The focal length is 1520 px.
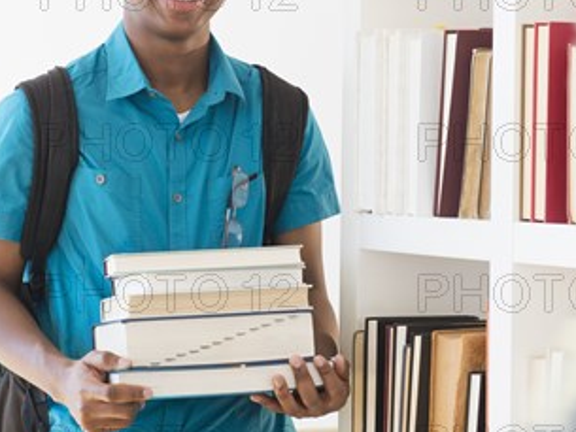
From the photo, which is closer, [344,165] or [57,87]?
[57,87]

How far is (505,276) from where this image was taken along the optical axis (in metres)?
2.52

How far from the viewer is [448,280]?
2916 millimetres

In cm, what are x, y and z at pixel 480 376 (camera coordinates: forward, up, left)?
(263, -28, -33)

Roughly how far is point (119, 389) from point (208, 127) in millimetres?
472

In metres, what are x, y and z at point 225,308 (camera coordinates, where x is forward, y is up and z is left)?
(2.38, -0.15, 0.10)

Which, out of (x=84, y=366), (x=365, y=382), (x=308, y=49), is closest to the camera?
(x=84, y=366)

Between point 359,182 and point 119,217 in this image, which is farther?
point 359,182

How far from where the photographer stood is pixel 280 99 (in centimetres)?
254

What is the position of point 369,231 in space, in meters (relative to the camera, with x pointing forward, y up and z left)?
(2.82, -0.03, -0.15)

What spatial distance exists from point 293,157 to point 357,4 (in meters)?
0.45

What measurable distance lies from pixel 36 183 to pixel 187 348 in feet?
1.14

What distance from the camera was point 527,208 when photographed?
2.51 meters

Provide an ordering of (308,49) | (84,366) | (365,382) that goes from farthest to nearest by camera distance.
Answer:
(308,49) > (365,382) > (84,366)

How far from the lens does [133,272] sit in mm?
2310

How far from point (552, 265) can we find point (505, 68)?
1.09ft

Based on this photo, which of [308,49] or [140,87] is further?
[308,49]

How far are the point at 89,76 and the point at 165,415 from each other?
0.56 metres

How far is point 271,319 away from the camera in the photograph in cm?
243

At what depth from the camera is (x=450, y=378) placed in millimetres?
2659

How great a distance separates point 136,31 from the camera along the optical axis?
2.49m

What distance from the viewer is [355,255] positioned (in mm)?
2849

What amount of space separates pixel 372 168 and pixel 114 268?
0.67 meters
